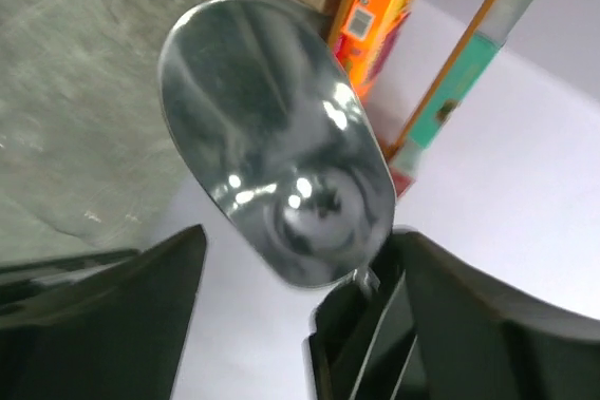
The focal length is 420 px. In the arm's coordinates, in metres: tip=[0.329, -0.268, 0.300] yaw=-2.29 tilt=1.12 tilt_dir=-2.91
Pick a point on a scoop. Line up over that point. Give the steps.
Scoop: pixel (274, 174)
Where the gripper would land: (236, 194)
Offset right in the picture: about 0.014 m
Offset up in the picture: about -0.004 m
Picture right, in the arm's axes = (cos(yaw), sin(yaw)) = (cos(-2.29), sin(-2.29)) = (-0.659, -0.752)
Picture up, in the arm's axes = (-sin(yaw), cos(yaw)) = (0.752, -0.659)
Move = offset right * picture right + offset up * picture up = 0.014 * (-0.659, -0.752) + (-0.004) * (0.752, -0.659) = (-0.012, -0.008) m
New position = tip + move = (0.329, -0.268) + (-0.012, -0.008) = (0.317, -0.276) m
Distance to move = sqrt((-0.012)^2 + (-0.008)^2) = 0.014 m
Lined up already (within 0.02 m)? 0.014 < 0.02, so yes
